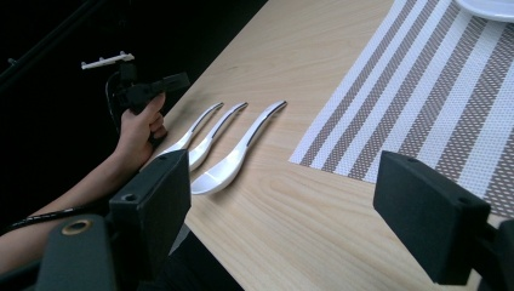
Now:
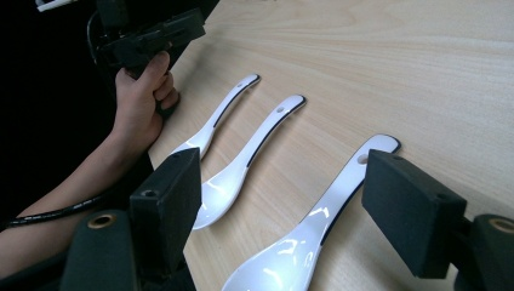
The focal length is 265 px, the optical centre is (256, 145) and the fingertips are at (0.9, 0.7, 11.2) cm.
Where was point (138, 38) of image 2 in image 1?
[146, 84]
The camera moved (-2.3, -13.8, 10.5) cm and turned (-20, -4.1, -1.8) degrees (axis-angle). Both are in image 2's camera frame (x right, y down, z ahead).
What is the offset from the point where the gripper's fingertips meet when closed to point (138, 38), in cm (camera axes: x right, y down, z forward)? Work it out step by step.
Match in image 1: (146, 84)
Lens distortion: small
Without the rotation = (146, 84) rotated by (20, 4.1, 1.8) degrees = (156, -27)
Shift in y = -27 - 38 = -65 px
Pixels from centre = -27 - 145 = -172 px
Depth = (focal length * move down - pixels from centre * move ahead) / shift = (265 * (-13.8) - (-172) * 10.5) / (-65) = (-3657 - (-1806)) / (-65) = -1851 / (-65) = 28.5 cm
Right of the camera: about -12.8 cm
Down from the camera: about -11.7 cm
From the fingertips = (right, down, depth) - fingertips = (-12.8, -11.7, 28.5) - (0.9, 0.7, 11.2) = (-13.7, -12.4, 17.3) cm
Between the fingers? no
